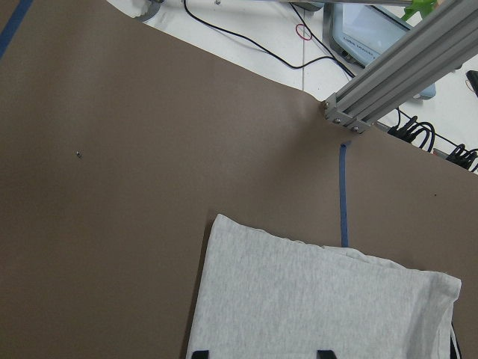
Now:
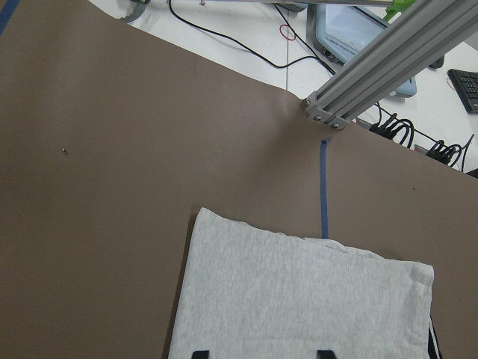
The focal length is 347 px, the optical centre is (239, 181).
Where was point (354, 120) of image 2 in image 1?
[373, 123]
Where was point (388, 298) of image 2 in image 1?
[410, 310]
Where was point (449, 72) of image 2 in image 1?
[468, 73]
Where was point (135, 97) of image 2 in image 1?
[150, 98]
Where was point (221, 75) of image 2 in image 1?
[238, 75]
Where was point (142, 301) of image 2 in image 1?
[156, 312]
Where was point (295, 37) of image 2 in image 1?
[311, 37]
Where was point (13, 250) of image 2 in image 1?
[23, 258]
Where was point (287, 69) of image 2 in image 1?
[303, 70]
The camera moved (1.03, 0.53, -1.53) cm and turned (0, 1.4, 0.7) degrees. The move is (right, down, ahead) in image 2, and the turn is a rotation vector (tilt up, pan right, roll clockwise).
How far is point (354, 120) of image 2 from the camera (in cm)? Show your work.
In image 1: (373, 123)
Lens distortion: small
Corrected for the turn = (373, 123) rotated by (0, -1.4, -0.7) degrees = (363, 122)
Parallax in x = 363 - 354 = 9 px, too small to triangulate
Depth by eye ≈ 71.0 cm
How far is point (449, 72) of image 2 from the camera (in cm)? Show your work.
In image 1: (468, 73)
Lens distortion: small
Corrected for the turn = (468, 73) rotated by (0, -1.4, -0.7) degrees = (455, 72)
Parallax in x = 455 - 449 = 6 px, too small to triangulate
Depth by eye ≈ 106.1 cm
